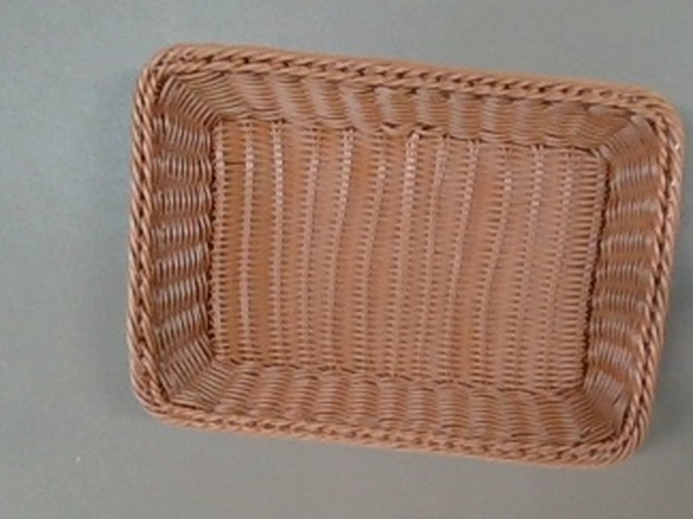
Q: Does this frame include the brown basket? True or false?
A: True
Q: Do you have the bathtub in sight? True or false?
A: False
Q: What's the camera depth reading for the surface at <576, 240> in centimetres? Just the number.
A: 57.2
